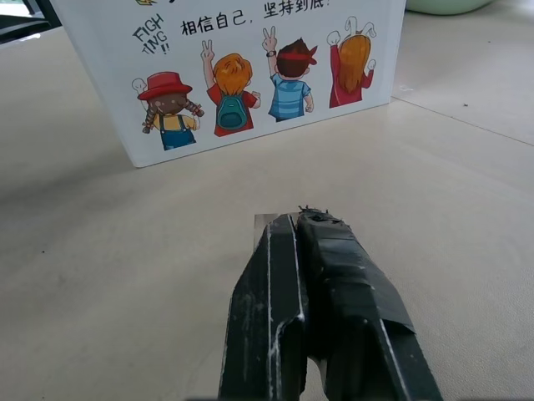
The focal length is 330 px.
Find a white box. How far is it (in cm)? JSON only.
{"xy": [249, 50], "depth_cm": 17.2}
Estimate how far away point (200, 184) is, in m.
0.18
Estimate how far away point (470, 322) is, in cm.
11.4
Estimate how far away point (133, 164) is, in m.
0.20
